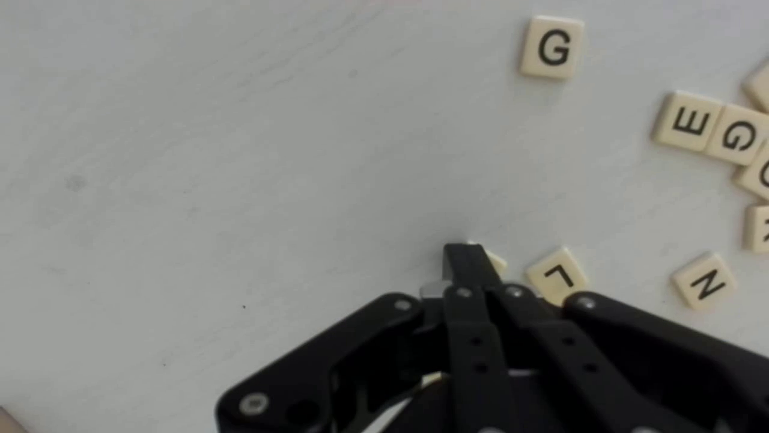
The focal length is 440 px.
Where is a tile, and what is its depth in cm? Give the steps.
Position in the image: (554, 36)
Edges: (524, 43), (580, 51)
Span in pixels = √((580 - 524)² + (51 - 43)²) = 57 px
True span ≈ 1.9 cm
Depth = focal length × true span / span in pixels = 440 × 1.9 / 57 = 14.7 cm
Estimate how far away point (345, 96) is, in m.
0.158
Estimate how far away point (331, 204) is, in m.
0.169
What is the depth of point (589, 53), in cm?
15.4
